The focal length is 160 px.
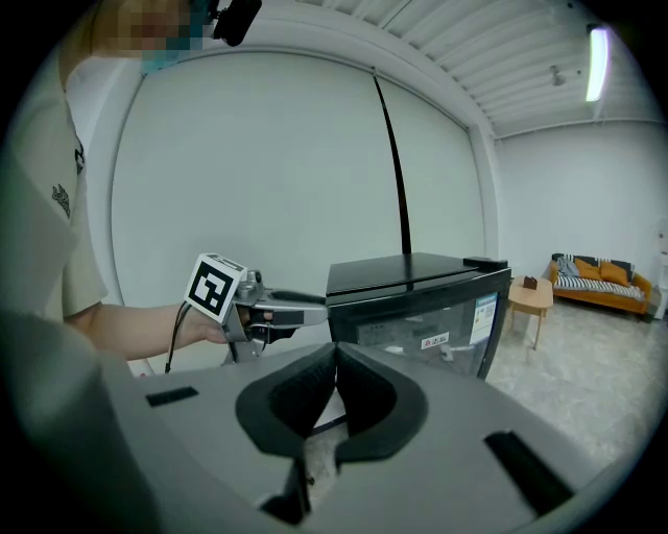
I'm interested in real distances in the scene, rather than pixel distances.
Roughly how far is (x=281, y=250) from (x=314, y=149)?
597 millimetres

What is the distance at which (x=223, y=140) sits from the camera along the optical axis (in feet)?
1.841

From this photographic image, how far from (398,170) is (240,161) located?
100.9 cm

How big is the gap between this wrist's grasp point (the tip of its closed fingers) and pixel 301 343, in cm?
83.1

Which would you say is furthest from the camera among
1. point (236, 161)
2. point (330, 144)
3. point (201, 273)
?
point (330, 144)

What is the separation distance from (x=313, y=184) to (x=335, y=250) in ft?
1.272

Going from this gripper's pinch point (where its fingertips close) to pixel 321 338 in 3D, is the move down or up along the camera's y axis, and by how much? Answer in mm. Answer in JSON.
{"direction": "down", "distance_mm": 365}

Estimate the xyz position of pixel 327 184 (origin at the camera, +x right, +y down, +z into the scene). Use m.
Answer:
(-0.051, -0.464, 0.819)

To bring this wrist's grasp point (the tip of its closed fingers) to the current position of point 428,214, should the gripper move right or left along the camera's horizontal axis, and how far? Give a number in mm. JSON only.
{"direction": "right", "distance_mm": 760}

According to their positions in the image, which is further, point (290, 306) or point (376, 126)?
point (376, 126)

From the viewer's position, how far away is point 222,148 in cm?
57.0

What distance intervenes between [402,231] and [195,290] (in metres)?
1.180

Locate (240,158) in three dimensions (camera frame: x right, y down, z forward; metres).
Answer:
(-0.473, -0.540, 0.616)

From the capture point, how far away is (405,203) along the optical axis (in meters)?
1.038

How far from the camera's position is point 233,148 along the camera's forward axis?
0.591 metres

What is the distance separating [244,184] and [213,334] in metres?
0.732

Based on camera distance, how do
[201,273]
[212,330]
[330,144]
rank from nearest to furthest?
[201,273]
[212,330]
[330,144]

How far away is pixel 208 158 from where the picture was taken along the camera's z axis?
0.548 m

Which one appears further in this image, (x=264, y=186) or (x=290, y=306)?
(x=264, y=186)

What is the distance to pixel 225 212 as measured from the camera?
0.631 m

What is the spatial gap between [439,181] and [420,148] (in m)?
0.356

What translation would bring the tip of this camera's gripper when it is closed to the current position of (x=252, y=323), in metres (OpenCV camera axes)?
(-0.111, 0.026, 0.092)

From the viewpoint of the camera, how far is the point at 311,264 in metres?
0.837

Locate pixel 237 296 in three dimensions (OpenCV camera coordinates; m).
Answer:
(-0.125, 0.037, 0.179)

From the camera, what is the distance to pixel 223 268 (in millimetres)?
169

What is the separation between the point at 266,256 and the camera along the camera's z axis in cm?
73.5
